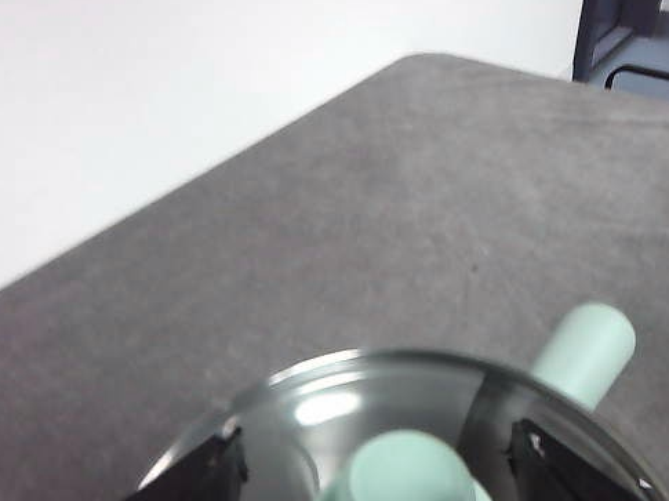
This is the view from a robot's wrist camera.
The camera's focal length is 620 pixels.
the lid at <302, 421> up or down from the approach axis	Down
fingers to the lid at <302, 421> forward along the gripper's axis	8.5 cm
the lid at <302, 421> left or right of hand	Left
